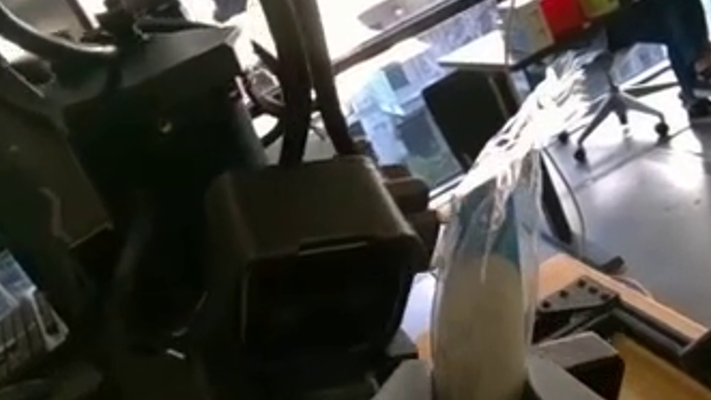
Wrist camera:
Operator: depth check: pixel (409, 138) beyond pixel (576, 315)? Return a boolean.
Robot: True
Operator: Report the depth value at pixel (503, 31). [cm]
Robot: It's roughly 224.5 cm from the lens.
Operator: How far away from the viewer does pixel (239, 355) sit, in cm?
Robot: 18.5 cm, roughly.
Operator: Give me the range from the camera to pixel (170, 63). [cm]
Robot: Roughly 21.3 cm.
Operator: Straight-line distance, pixel (409, 138) to pixel (503, 31), in cm?
Robot: That's roughly 141.6 cm.
Operator: How far does pixel (170, 63) sit from pixel (576, 315), in cm?
Robot: It's about 49.0 cm.
Operator: closer one? pixel (273, 222) / pixel (572, 205)
Robot: Pixel (273, 222) is the nearer one.
